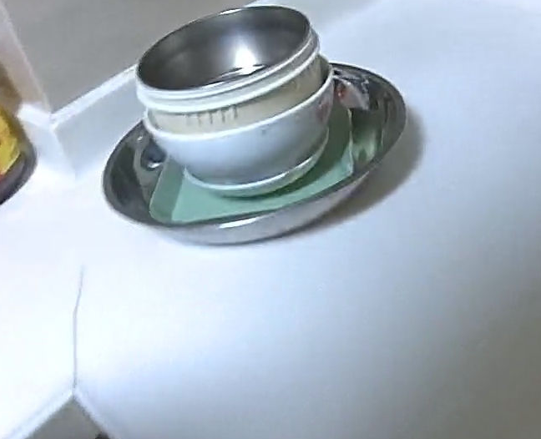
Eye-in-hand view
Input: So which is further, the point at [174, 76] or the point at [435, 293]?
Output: The point at [174, 76]
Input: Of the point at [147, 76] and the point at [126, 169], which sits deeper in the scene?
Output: The point at [126, 169]
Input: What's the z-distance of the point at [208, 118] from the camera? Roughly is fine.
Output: Roughly 363 mm
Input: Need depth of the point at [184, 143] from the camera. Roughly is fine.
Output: Roughly 379 mm
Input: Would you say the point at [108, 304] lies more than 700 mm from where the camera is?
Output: No
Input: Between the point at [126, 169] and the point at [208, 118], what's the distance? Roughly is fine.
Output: Roughly 117 mm
